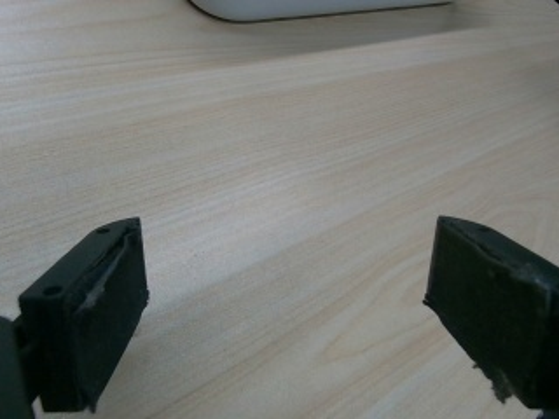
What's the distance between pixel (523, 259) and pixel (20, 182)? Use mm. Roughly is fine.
149 mm or so.
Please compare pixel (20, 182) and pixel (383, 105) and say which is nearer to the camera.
Pixel (20, 182) sits closer.
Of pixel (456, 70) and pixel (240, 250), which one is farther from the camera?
That's pixel (456, 70).
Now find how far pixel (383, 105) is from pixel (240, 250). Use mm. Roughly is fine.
That's roughly 147 mm.
